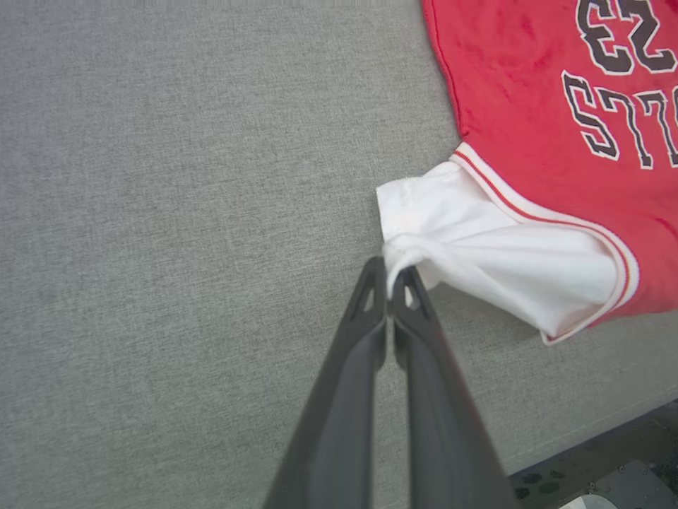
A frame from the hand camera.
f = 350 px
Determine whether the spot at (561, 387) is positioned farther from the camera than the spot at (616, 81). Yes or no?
No

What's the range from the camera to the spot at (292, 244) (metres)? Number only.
0.18

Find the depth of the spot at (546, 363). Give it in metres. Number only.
0.18

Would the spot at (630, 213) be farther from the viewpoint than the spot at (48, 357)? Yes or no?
Yes

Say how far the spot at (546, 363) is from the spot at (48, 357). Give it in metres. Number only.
0.24

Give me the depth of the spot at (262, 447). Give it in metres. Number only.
0.16

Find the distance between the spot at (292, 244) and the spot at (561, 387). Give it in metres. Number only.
0.17

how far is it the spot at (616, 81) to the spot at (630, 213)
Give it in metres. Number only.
0.10

